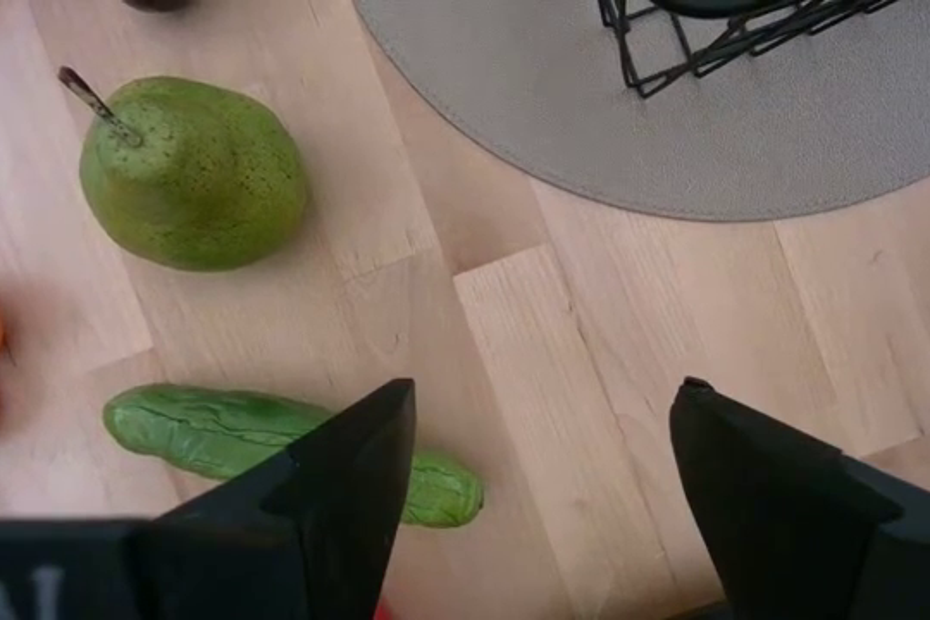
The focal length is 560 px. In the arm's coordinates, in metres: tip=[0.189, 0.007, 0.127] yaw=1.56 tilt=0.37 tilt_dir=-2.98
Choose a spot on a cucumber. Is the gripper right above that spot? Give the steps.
Cucumber: at (214, 431)
Going straight down, the gripper lands at: (535, 355)
Offset right in the picture ~ -0.124 m
Offset up in the picture ~ -0.026 m
Picture right, in the arm's axes = (cos(yaw), sin(yaw)) = (cos(1.56), sin(1.56)) = (0.011, 1.000)
Picture up, in the arm's axes = (-sin(yaw), cos(yaw)) = (-1.000, 0.011)
Move = offset right * picture right + offset up * picture up = -0.124 * (0.011, 1.000) + (-0.026) * (-1.000, 0.011) = (0.025, -0.124) m
Target = tip + move = (0.189, 0.007) + (0.025, -0.124) = (0.214, -0.117) m
Distance to move = sqrt(0.025**2 + (-0.124)**2) = 0.126 m
Lined up (within 0.02 m)? 0.126 >= 0.02, so no
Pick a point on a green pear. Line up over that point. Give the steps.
Green pear: at (192, 173)
Going straight down, the gripper lands at: (535, 355)
Offset right in the picture ~ -0.110 m
Offset up in the picture ~ 0.064 m
Picture right, in the arm's axes = (cos(yaw), sin(yaw)) = (cos(1.56), sin(1.56)) = (0.011, 1.000)
Picture up, in the arm's axes = (-sin(yaw), cos(yaw)) = (-1.000, 0.011)
Move = offset right * picture right + offset up * picture up = -0.110 * (0.011, 1.000) + 0.064 * (-1.000, 0.011) = (-0.065, -0.109) m
Target = tip + move = (0.189, 0.007) + (-0.065, -0.109) = (0.124, -0.102) m
Distance to move = sqrt((-0.065)**2 + (-0.109)**2) = 0.127 m
Already lined up (within 0.02 m)? 0.127 >= 0.02, so no
